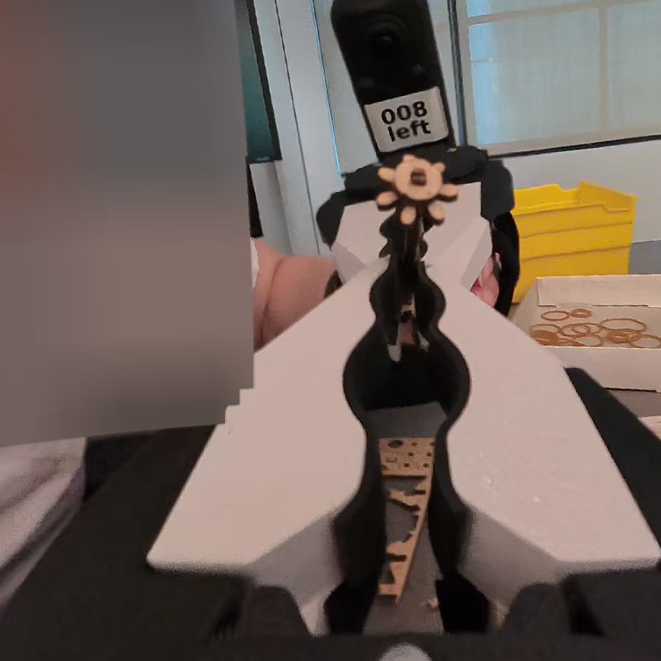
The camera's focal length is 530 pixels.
Ranking the spot at pixel (336, 296) and the spot at pixel (421, 623) by distance from the camera, which comes out farther? Answer: Looks like the spot at pixel (421, 623).
How far into the scene is the spot at pixel (272, 236), counting from the camera, in metres? Answer: I'd say 2.979 m.
how far between the spot at pixel (336, 296) and the spot at pixel (421, 623)
(Unit: metres) Answer: Straight line: 0.175 m.
How far back from the lens is the spot at pixel (344, 256), in metres? Answer: Somewhere near 0.205 m.
